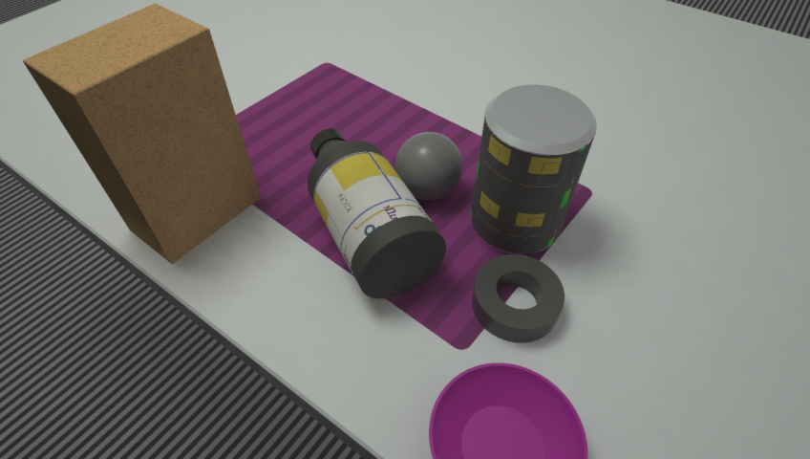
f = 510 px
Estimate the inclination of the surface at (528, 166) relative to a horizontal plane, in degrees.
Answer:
90°
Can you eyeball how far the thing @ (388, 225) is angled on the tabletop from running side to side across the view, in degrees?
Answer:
63°
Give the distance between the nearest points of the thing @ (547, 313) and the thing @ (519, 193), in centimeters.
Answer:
1.2 cm
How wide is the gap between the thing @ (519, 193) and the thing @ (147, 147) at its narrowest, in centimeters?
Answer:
18.1 cm
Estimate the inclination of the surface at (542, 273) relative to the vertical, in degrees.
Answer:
90°
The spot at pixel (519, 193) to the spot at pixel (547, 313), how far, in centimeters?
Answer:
8.3 cm
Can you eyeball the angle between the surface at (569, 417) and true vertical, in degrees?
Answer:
37°
